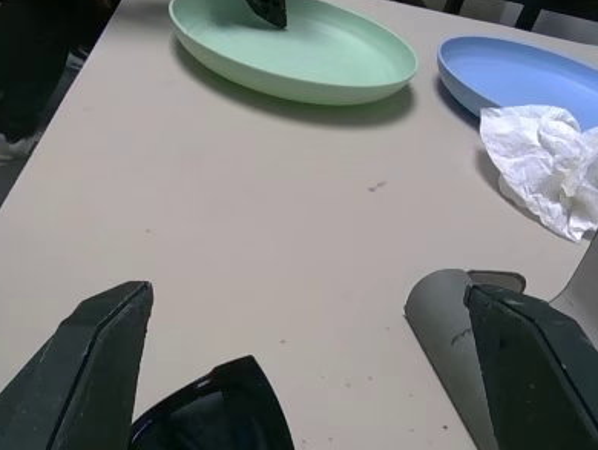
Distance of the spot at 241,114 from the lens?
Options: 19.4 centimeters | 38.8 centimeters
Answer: 38.8 centimeters
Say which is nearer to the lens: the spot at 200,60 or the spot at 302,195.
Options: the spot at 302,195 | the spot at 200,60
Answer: the spot at 302,195
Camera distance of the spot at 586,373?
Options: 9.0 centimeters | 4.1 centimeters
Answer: 9.0 centimeters
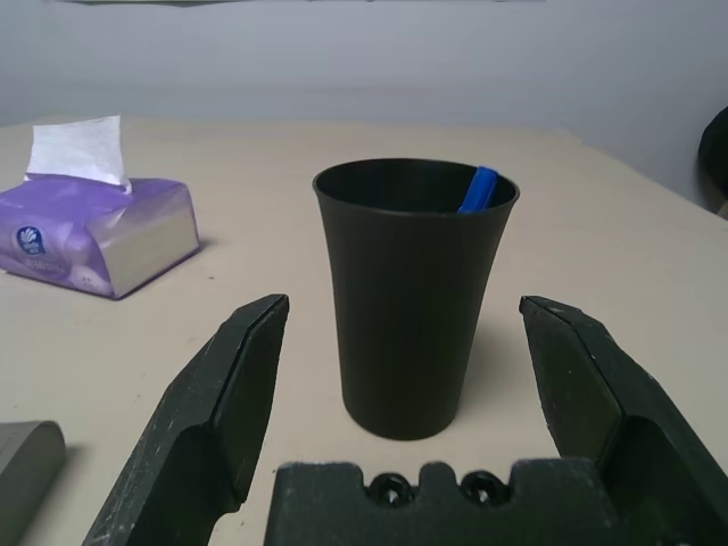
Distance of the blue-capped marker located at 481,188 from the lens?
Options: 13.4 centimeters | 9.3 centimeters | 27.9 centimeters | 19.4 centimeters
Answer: 19.4 centimeters
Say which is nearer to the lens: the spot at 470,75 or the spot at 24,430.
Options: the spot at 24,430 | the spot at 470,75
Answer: the spot at 24,430
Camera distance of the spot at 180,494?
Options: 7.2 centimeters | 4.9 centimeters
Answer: 7.2 centimeters
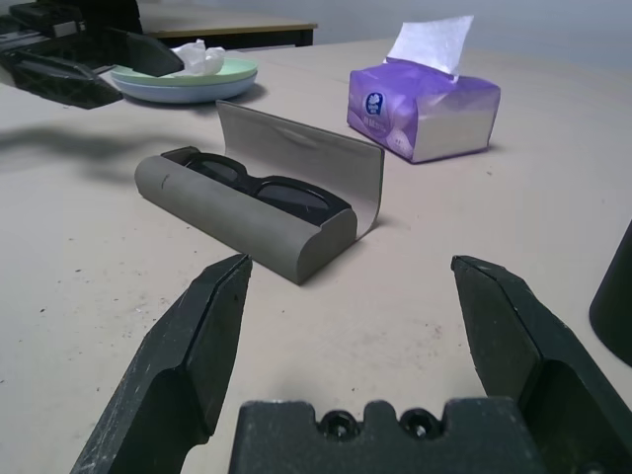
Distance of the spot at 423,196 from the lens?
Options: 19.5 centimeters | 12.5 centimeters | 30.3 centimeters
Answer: 30.3 centimeters
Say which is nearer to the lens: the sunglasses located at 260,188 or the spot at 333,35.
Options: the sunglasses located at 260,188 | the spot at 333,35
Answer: the sunglasses located at 260,188
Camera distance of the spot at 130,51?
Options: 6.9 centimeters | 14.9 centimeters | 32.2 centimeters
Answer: 32.2 centimeters
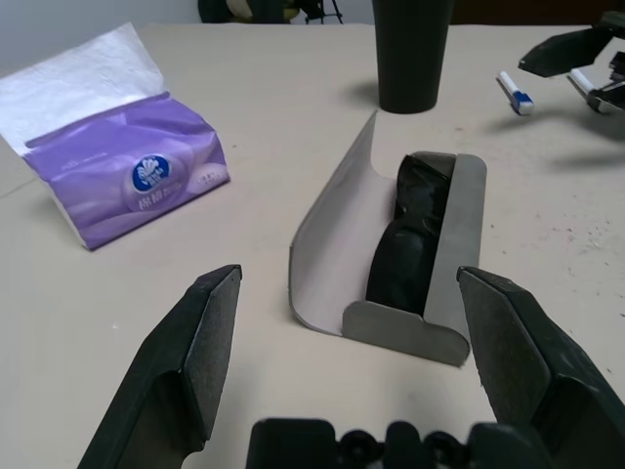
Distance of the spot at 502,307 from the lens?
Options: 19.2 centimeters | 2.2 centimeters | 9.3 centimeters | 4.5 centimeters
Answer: 9.3 centimeters
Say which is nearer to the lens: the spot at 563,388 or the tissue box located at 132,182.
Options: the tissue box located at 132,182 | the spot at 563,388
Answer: the spot at 563,388
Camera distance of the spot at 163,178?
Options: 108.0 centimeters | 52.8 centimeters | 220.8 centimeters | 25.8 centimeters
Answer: 25.8 centimeters
